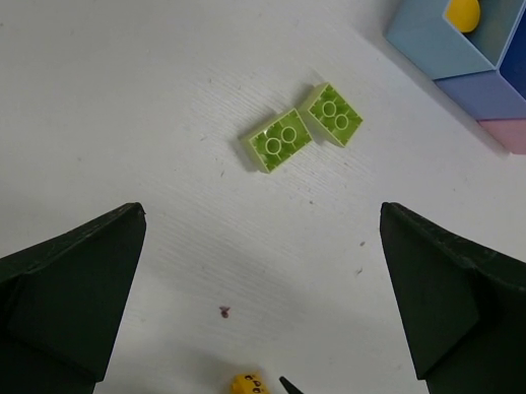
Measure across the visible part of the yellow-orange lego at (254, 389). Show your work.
Actual span ≈ 2.9 cm
Edges: (232, 389), (267, 389)
Span in the image = 267 - 232 = 35 px
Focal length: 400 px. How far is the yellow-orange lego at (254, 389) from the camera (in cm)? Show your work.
Depth = focal length × actual span / span in the image = 400 × 2.9 / 35 = 33.1 cm
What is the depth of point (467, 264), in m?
0.086
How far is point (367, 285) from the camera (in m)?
0.383
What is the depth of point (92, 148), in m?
0.276
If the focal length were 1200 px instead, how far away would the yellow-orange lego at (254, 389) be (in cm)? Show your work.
Depth = focal length × actual span / span in the image = 1200 × 2.9 / 35 = 99.4 cm
